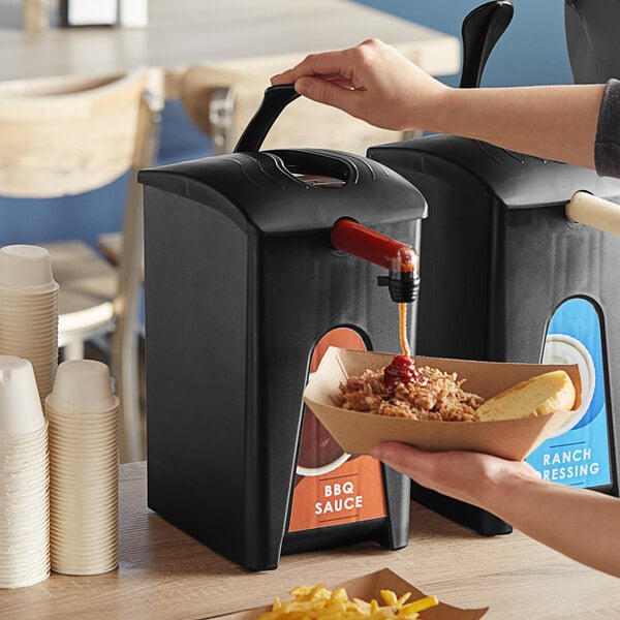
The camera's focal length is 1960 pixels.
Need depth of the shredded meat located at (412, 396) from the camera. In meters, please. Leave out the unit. 1.4
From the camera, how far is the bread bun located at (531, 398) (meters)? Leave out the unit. 1.4
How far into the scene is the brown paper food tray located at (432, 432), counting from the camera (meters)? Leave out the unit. 1.4
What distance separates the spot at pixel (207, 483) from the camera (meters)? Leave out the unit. 1.6
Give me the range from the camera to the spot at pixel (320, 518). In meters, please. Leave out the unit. 1.6
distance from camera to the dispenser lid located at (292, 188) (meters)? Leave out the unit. 1.5
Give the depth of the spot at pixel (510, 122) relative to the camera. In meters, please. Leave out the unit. 1.5
